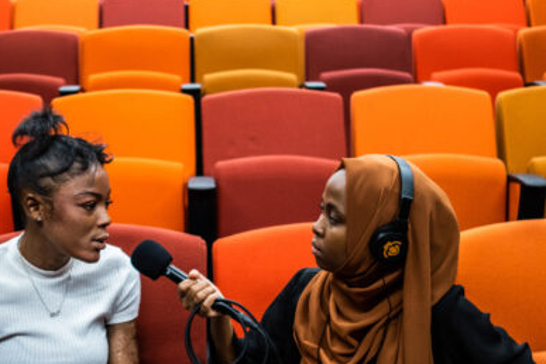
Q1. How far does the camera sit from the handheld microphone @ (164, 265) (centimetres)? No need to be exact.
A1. Around 185 centimetres

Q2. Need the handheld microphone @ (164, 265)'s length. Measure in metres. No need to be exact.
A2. Around 0.25 metres

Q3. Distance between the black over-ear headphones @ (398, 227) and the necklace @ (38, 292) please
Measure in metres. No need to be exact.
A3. Around 0.73 metres

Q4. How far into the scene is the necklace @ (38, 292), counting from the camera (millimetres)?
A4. Around 2034 millimetres

